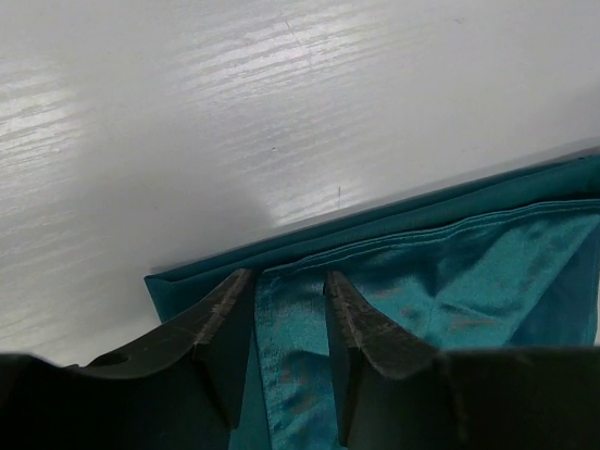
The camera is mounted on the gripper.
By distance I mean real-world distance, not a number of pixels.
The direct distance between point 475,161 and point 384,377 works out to 18.1 cm.
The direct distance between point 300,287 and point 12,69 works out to 12.4 cm.
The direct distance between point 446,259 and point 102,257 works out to 15.0 cm.
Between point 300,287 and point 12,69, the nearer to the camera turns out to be point 12,69.
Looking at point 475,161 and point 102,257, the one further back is point 475,161.
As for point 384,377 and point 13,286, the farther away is point 13,286.
